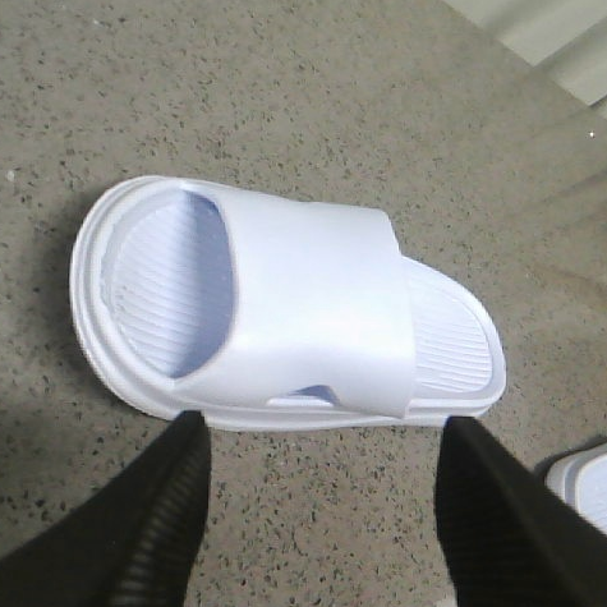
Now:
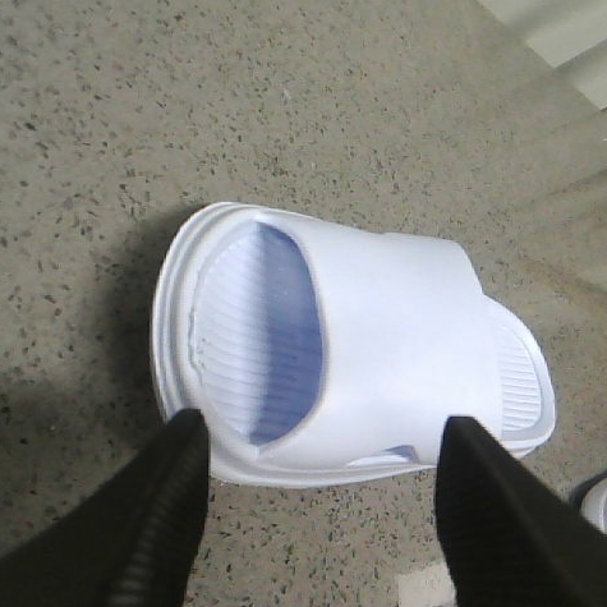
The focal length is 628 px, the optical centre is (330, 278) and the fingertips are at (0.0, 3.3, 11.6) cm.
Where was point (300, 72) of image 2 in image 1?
[247, 67]
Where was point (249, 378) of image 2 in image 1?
[176, 327]
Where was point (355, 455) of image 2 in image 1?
[272, 392]
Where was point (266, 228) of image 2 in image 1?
[194, 197]
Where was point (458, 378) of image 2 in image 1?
[372, 328]
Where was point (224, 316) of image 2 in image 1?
[152, 272]
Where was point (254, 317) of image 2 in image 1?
[185, 277]
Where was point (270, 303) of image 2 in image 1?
[202, 266]
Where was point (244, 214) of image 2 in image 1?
[169, 182]
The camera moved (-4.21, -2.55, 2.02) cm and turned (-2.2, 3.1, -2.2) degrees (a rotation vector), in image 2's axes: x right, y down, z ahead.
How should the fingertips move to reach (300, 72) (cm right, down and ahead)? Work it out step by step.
Match in image 1: (247, 67)
Lens distortion: small
Without the rotation = (247, 67) rotated by (2.2, -3.1, 2.2) degrees = (220, 34)
Shift in x = 220 − 300 = -80 px
Pixels from centre = 220 − 330 = -110 px
Depth = (focal length × move right − pixels from centre × move ahead) / shift = (628 × (-4.21) − (-110) × 2.02) / (-80) = (-2643.88 − (-222.2)) / (-80) = -2421.68 / (-80) = 30.3 cm
Right of the camera = (x − centre x) × depth / focal length = (300 − 330) × 30.3 / 628 = -1.4 cm
Down from the camera = (y − centre y) × depth / focal length = (72 − 278) × 30.3 / 628 = -9.9 cm
Offset = (right, down, depth) − fingertips = (-1.4, -9.9, 30.3) − (0.0, 3.3, 11.6) = (-1.4, -13.2, 18.7) cm
Between the fingers? no
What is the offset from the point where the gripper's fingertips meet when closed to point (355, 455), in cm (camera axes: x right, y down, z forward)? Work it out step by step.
Match in image 1: (272, 392)
Lens distortion: small
Without the rotation = (272, 392) rotated by (2.2, -3.1, 2.2) degrees = (234, 365)
Shift in x = 234 − 355 = -121 px
Pixels from centre = 234 − 330 = -96 px
Depth = (focal length × move right − pixels from centre × move ahead) / shift = (628 × (-4.21) − (-96) × 2.02) / (-121) = (-2643.88 − (-193.92)) / (-121) = -2449.96 / (-121) = 20.2 cm
Right of the camera = (x − centre x) × depth / focal length = (355 − 330) × 20.2 / 628 = 0.8 cm
Down from the camera = (y − centre y) × depth / focal length = (455 − 278) × 20.2 / 628 = 5.7 cm
Offset = (right, down, depth) − fingertips = (0.8, 5.7, 20.2) − (0.0, 3.3, 11.6) = (0.8, 2.4, 8.6) cm
Between the fingers? no
